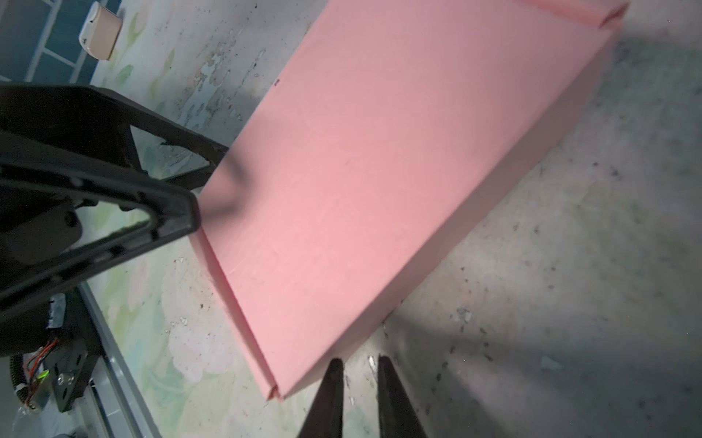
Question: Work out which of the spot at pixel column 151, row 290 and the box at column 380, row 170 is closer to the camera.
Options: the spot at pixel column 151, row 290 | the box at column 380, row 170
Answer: the box at column 380, row 170

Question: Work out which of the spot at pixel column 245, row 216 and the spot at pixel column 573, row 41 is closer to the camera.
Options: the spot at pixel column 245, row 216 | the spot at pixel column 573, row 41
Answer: the spot at pixel column 573, row 41

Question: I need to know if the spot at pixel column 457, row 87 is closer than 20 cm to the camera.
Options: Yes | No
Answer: Yes

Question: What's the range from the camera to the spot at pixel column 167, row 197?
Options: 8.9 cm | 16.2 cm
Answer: 8.9 cm

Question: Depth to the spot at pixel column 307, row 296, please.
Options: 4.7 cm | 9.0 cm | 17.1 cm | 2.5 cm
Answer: 9.0 cm

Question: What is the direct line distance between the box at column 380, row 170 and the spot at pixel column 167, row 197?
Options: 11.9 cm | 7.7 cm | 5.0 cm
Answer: 7.7 cm

